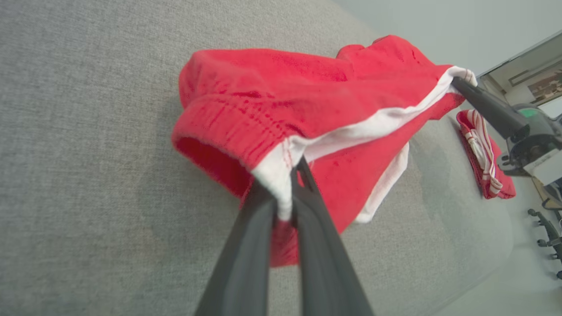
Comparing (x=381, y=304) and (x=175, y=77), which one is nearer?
(x=175, y=77)

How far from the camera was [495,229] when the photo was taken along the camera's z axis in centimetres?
42.9

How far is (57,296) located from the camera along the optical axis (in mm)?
96

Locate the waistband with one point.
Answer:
(236, 120)

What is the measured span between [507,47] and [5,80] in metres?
1.35

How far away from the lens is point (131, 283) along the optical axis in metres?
0.11

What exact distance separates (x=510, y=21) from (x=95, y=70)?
118.4 centimetres

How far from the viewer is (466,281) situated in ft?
1.01

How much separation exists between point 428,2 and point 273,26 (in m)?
0.76

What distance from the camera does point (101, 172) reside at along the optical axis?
0.12 metres

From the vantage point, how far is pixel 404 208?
0.26 metres

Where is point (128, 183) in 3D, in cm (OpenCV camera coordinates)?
(-7.6, 1.3, 12.0)

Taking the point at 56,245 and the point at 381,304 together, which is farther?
the point at 381,304

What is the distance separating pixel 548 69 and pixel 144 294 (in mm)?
5276

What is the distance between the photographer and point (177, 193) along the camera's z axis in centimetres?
13.3

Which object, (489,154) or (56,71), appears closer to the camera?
(56,71)

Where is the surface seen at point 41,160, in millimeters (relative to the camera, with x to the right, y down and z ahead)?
(-106, 1, 102)

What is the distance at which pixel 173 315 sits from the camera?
11.9 centimetres
